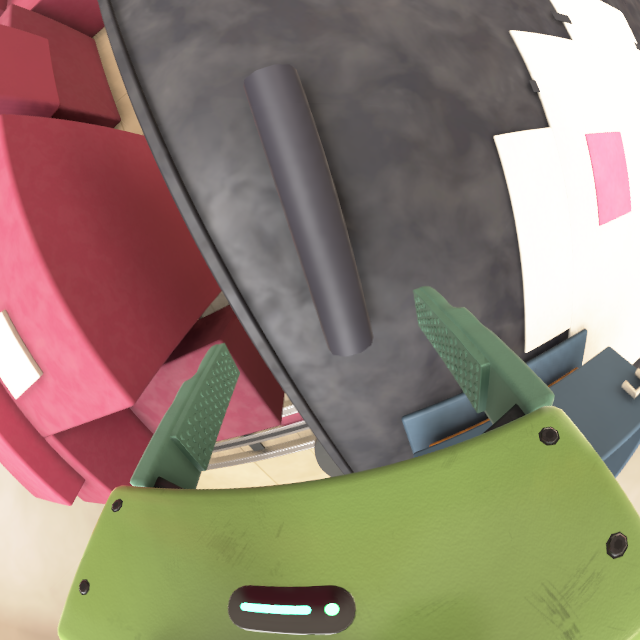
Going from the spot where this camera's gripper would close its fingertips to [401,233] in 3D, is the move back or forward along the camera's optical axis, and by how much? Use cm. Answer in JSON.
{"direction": "forward", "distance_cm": 4.7}

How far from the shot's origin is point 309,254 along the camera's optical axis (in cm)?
16.7

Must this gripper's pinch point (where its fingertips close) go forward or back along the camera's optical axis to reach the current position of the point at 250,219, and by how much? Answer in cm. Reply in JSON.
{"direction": "forward", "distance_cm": 4.0}

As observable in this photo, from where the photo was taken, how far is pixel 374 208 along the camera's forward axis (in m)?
0.185

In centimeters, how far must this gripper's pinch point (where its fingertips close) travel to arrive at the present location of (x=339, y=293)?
4.0

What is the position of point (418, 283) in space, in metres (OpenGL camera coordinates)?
(0.079, 0.029, -0.210)

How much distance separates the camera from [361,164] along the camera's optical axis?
17.1cm

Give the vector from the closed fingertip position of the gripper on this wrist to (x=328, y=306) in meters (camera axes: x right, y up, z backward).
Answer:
(0.005, 0.017, -0.035)

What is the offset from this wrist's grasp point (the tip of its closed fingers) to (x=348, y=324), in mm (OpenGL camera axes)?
(19, 5, -39)

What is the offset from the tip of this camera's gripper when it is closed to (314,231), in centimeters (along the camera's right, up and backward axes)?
(-0.4, 6.0, -1.2)

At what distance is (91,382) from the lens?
12.42 inches

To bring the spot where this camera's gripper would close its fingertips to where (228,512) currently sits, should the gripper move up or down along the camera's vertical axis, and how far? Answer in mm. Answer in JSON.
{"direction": "down", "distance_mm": 28}

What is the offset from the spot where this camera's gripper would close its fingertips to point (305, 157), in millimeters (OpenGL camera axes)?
(-9, 100, 7)

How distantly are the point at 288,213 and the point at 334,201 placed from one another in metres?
0.029

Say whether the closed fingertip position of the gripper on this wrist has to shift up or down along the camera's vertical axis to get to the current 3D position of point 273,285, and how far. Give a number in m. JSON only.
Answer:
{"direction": "up", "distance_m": 0.034}

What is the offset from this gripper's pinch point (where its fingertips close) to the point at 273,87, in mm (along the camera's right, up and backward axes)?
(-27, 142, 28)

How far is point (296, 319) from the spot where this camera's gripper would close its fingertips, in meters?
0.079

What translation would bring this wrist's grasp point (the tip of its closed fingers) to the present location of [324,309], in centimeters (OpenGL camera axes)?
(0.3, 1.5, -3.8)

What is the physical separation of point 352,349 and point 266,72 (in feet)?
0.628
